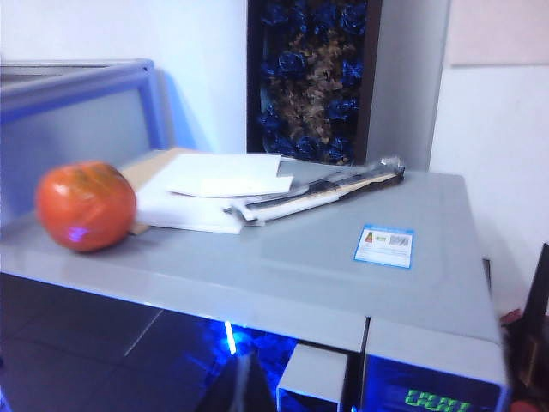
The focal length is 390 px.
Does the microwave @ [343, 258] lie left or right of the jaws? Confirmed: right.
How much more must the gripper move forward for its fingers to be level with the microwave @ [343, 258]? Around 0.188 metres forward.
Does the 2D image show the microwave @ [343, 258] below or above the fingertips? In the 2D image, the microwave @ [343, 258] is above the fingertips.
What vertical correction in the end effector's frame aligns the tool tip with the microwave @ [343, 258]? Move 0.123 metres down.
